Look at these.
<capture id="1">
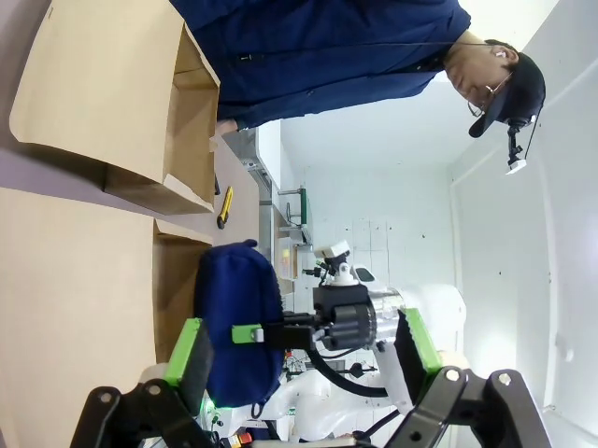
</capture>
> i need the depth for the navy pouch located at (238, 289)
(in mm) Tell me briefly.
Depth: 411mm.
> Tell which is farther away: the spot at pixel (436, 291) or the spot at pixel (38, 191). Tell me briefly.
The spot at pixel (436, 291), it's more distant.
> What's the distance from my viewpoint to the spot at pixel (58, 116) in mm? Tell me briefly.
Roughly 214mm from the viewpoint.
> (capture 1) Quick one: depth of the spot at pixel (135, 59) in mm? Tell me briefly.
Maybe 297mm.
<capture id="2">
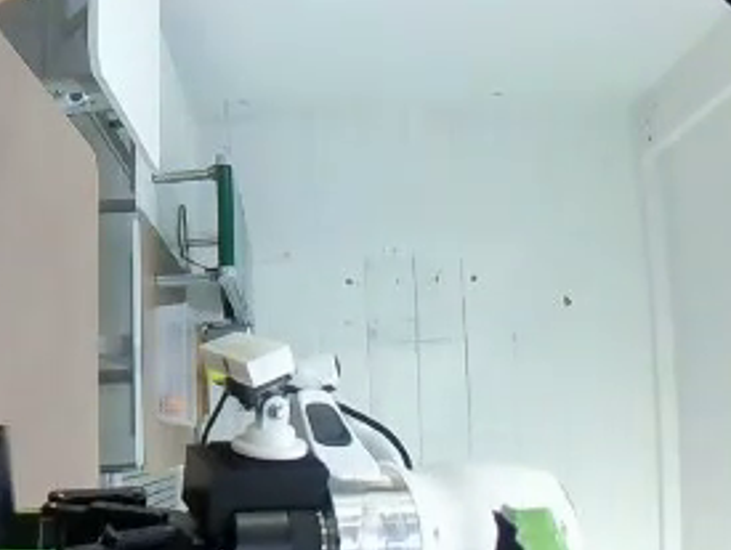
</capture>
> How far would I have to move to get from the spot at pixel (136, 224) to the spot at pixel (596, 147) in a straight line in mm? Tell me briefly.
Looks like 2560mm.
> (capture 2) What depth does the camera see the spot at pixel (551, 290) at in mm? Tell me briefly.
Approximately 3876mm.
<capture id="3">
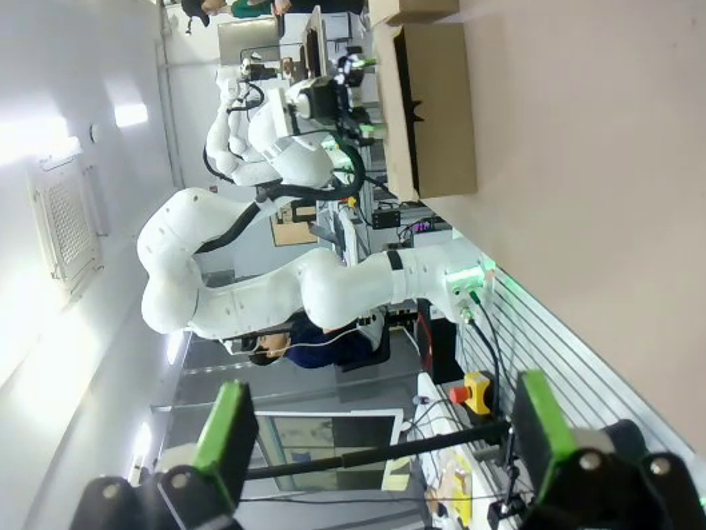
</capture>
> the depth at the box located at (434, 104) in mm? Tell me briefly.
631mm or so.
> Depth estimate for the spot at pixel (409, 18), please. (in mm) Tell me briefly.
620mm, roughly.
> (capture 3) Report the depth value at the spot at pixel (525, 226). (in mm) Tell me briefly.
524mm.
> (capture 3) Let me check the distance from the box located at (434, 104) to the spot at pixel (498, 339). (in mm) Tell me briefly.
About 534mm apart.
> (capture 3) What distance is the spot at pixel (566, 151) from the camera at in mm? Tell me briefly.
Around 418mm.
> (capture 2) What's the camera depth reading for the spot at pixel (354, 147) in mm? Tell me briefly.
I'd say 3945mm.
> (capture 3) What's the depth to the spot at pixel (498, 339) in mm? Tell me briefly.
Depth: 957mm.
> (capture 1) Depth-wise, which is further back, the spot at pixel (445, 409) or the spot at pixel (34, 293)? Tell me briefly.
The spot at pixel (34, 293) is the farther one.
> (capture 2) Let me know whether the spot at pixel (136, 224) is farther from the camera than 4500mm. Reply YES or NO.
NO.
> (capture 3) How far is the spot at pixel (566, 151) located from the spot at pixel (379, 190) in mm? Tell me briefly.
Somewhere around 2293mm.
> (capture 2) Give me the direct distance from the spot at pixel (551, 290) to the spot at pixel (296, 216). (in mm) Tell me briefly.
About 1076mm, straight-line.
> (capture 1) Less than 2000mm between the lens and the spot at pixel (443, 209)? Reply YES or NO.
NO.
